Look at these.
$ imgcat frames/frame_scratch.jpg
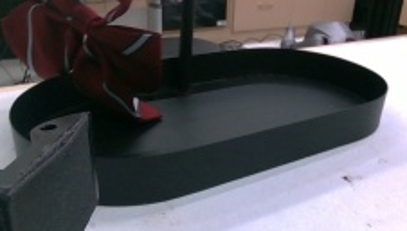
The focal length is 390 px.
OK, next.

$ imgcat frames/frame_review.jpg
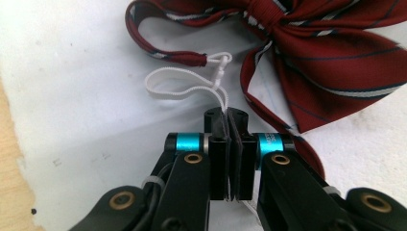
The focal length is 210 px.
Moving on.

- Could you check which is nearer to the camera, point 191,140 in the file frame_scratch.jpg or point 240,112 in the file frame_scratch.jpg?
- I'd say point 191,140 in the file frame_scratch.jpg.
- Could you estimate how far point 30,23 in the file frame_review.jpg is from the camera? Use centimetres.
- It's roughly 11.7 cm from the lens.
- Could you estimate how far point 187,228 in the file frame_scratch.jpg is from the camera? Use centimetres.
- Close to 19.9 cm.
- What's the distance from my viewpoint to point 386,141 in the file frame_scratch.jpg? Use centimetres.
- It's about 29.0 cm away.
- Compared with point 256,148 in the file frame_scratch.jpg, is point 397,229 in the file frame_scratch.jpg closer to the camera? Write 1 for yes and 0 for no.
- 1
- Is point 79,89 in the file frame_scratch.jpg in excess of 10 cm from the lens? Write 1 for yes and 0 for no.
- 1
